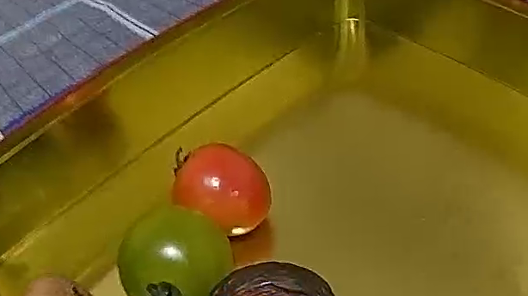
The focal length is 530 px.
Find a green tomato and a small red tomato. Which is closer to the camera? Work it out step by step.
Green tomato: pixel (174, 254), depth ≈ 15.3 cm
Small red tomato: pixel (217, 180), depth ≈ 17.6 cm
Depths: 15.3 < 17.6
Closer: green tomato
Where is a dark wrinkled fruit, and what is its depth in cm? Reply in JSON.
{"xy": [294, 285], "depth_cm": 14.5}
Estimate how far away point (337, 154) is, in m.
0.214
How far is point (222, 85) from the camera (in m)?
0.238
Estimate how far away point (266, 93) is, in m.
0.242
